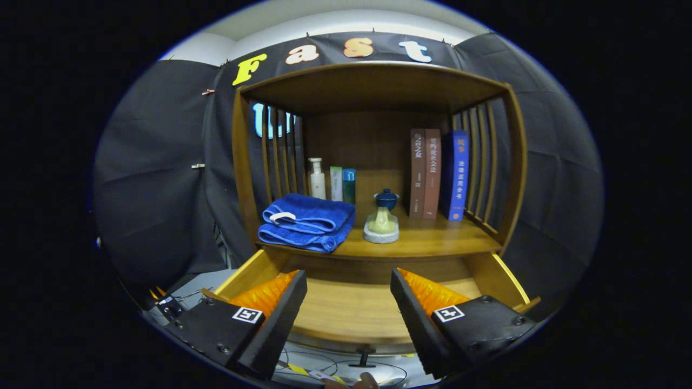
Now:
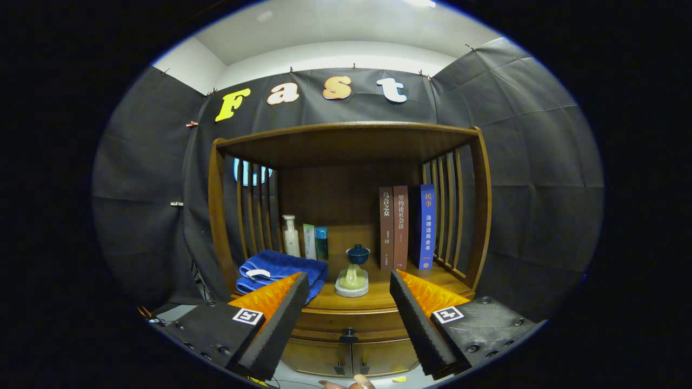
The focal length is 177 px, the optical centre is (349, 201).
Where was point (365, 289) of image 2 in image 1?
[395, 235]
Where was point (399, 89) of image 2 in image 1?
[423, 51]
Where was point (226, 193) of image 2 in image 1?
[249, 149]
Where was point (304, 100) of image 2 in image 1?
[324, 58]
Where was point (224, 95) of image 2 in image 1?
[239, 63]
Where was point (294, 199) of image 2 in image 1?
[320, 144]
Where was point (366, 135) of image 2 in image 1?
[398, 74]
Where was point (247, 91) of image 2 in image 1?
[264, 55]
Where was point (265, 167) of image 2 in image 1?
[289, 113]
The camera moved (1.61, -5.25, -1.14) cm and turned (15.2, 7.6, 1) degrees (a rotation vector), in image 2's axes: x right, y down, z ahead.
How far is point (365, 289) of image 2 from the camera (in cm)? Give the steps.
In image 1: (395, 235)
Lens distortion: too large to triangulate
Depth by eye ~ 33.1 cm
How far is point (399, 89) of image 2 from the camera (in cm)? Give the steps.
In image 1: (423, 51)
Lens distortion: too large to triangulate
Depth by eye ~ 103.7 cm
